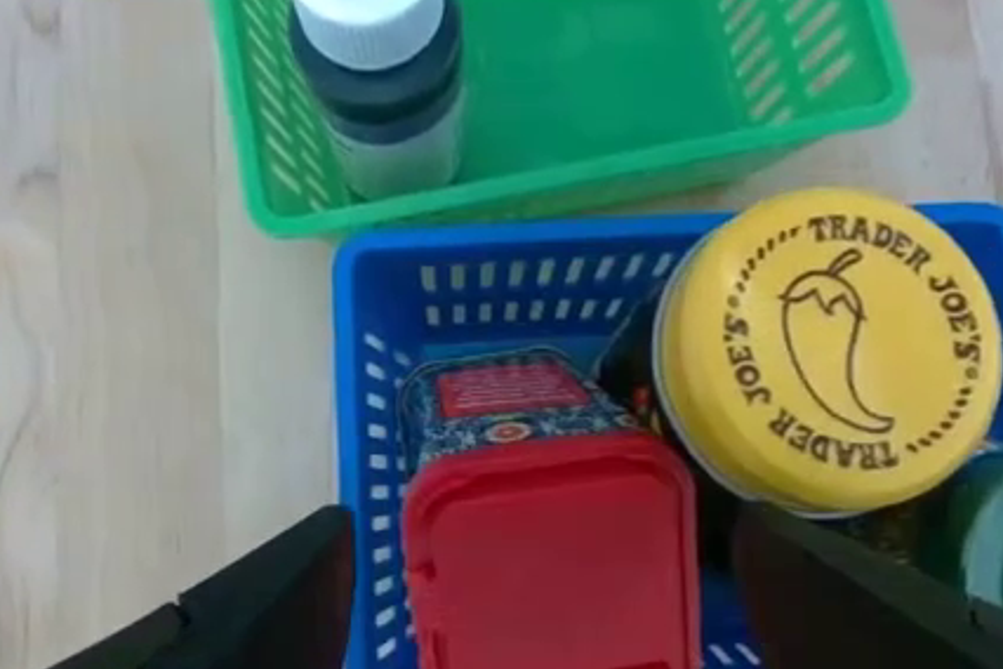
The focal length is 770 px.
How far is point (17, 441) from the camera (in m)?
0.215
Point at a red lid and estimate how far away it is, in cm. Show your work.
Position in the image: (549, 519)
Opposite edges: (417, 639), (694, 599)
Apparent size = √((694 - 417)² + (639 - 599)²) = 280 px
True size ≈ 4.5 cm
Depth = focal length · true size / apparent size = 770 · 4.5 / 280 = 12.4 cm
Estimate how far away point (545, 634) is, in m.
0.121
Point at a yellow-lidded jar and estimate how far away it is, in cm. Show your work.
Position in the image: (827, 338)
Opposite edges: (655, 350), (1001, 350)
Apparent size = 1001 - 655 = 346 px
True size ≈ 4.9 cm
Depth = focal length · true size / apparent size = 770 · 4.9 / 346 = 10.9 cm
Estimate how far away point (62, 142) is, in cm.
22.6
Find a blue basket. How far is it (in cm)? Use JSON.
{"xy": [450, 293], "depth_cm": 18.6}
